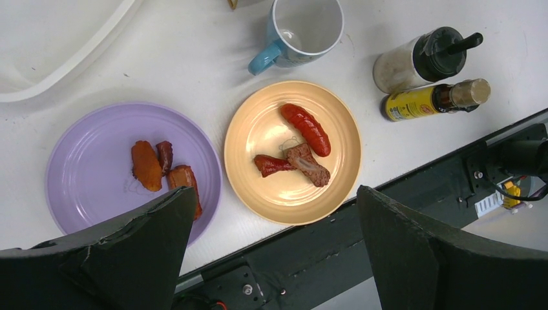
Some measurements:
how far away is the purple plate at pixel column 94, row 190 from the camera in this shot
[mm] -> 343 millimetres
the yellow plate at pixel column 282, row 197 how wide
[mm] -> 197 millimetres
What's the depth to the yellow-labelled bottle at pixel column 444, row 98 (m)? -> 0.335 metres
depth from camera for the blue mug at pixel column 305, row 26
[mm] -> 369 millimetres
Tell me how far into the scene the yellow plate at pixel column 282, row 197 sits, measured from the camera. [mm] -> 402 millimetres
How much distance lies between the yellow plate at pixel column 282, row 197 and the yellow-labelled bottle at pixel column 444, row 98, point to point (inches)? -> 9.5 inches
